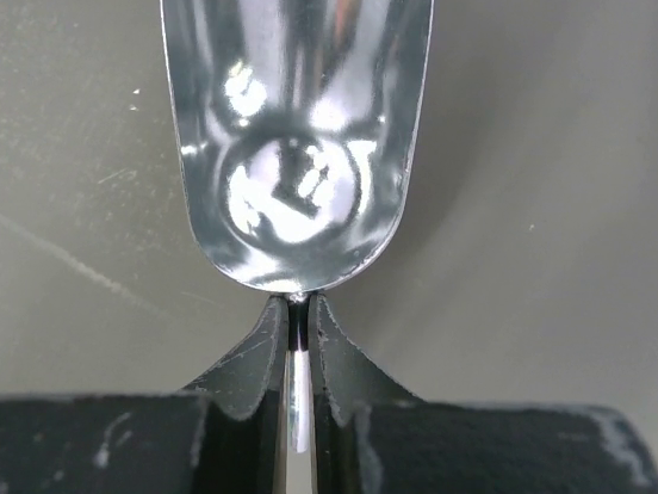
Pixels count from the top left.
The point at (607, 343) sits 0.181 m from the camera.
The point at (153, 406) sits 0.034 m from the camera.
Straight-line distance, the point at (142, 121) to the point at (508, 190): 0.126 m.
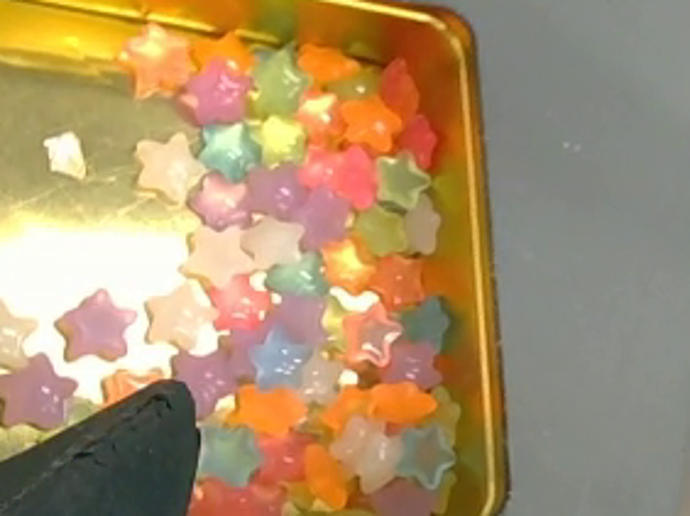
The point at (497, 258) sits 0.367 m from the camera.
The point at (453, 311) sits 0.322 m from the camera.
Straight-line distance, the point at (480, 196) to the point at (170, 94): 0.106 m.
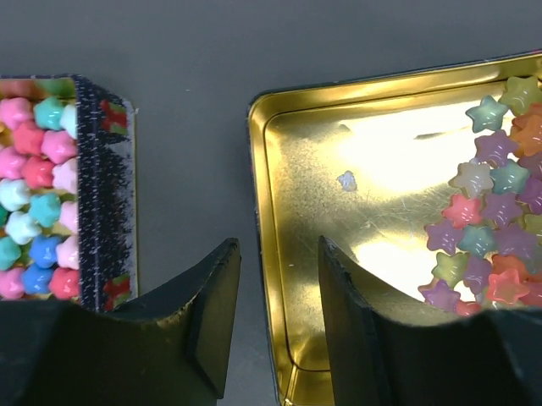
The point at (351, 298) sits 0.081 m from the camera.
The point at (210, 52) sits 0.223 m from the camera.
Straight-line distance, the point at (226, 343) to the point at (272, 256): 0.090 m.
